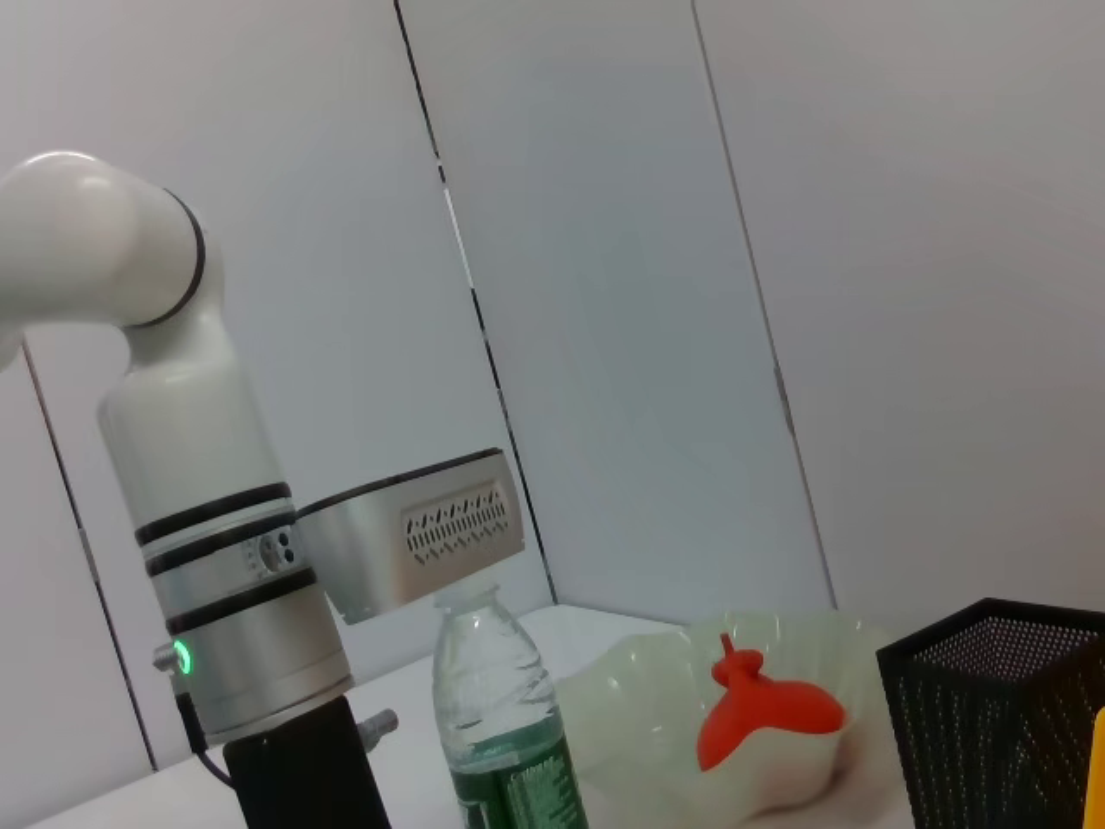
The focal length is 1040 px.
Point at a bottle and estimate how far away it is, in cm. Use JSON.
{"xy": [501, 727], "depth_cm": 50.0}
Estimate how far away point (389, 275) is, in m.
1.016
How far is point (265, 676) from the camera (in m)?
0.394
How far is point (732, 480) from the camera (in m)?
0.798
